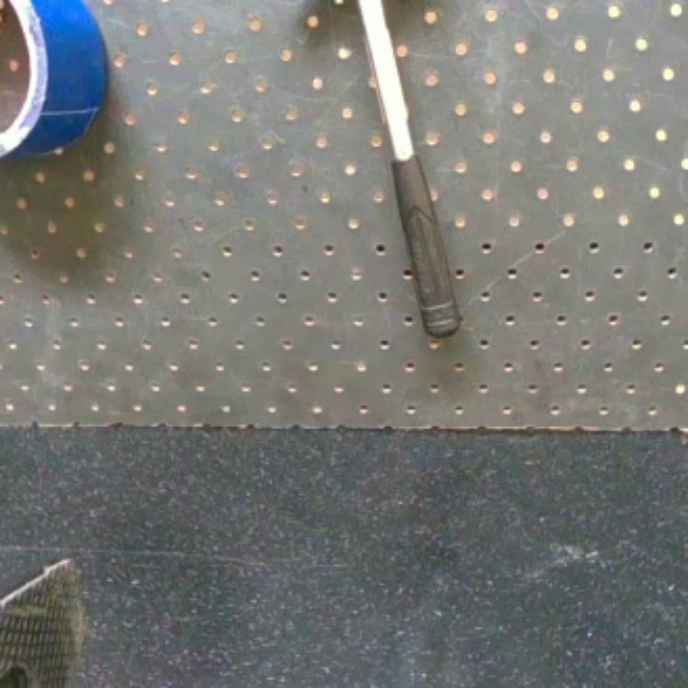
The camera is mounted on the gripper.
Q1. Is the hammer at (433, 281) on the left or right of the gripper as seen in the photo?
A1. right

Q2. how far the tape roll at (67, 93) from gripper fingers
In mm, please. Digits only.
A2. 274

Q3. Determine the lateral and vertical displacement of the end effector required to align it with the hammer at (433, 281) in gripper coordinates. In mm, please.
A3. 14 to the right / 53 down

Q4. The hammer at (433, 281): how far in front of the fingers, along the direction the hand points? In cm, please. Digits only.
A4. 24.3

